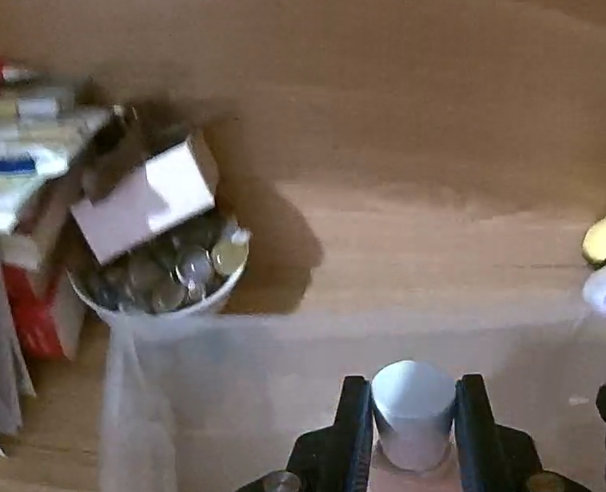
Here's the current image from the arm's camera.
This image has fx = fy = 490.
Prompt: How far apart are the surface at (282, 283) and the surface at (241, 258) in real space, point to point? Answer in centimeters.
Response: That's roughly 7.6 cm.

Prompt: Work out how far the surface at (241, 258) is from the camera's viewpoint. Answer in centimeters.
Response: About 27.9 cm.

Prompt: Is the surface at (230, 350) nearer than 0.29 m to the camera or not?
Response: Yep

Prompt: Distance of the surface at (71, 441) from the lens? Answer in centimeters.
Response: It's roughly 23.4 cm from the lens.

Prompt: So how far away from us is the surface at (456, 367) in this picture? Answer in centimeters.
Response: Estimated at 26.2 cm.

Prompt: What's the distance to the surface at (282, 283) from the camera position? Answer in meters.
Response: Estimated at 0.349 m.

